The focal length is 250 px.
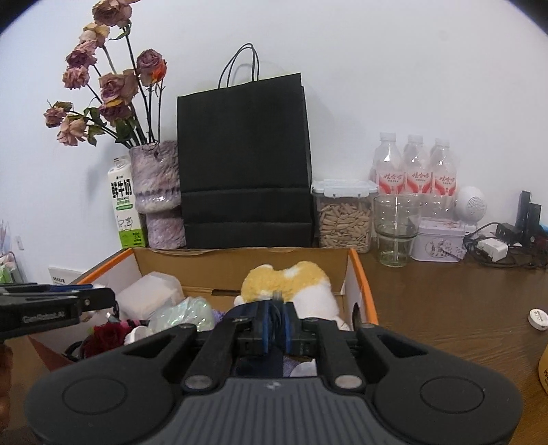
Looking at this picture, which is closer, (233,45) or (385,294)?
(385,294)

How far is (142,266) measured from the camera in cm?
37.1

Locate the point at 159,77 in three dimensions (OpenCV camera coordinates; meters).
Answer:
(-0.183, -0.267, 0.306)

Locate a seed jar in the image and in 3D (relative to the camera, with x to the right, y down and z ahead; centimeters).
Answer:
(343, 216), at (12.0, -5.5, 43.9)

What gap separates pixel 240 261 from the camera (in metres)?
0.34

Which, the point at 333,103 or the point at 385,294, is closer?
the point at 385,294

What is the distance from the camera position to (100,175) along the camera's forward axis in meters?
0.64

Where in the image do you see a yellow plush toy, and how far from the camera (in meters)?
[284,281], 0.282 meters

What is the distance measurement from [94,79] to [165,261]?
2.348ft

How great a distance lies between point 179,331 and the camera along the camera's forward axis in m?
0.08

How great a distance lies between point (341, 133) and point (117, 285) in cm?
50.3

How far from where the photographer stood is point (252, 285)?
0.957 ft

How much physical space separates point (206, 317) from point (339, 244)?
0.31 meters

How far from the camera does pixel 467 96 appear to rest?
0.37 m

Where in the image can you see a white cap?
[538,318]

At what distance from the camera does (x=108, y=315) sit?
29.2cm

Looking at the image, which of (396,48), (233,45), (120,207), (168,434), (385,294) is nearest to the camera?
(168,434)

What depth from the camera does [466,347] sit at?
0.677ft

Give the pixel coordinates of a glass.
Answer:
(396, 233)

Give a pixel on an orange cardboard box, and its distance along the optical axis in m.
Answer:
[360, 275], 0.238 m

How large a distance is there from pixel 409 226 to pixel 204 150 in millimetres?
401

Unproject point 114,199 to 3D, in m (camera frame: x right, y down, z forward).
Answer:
(-0.400, -0.118, 0.535)
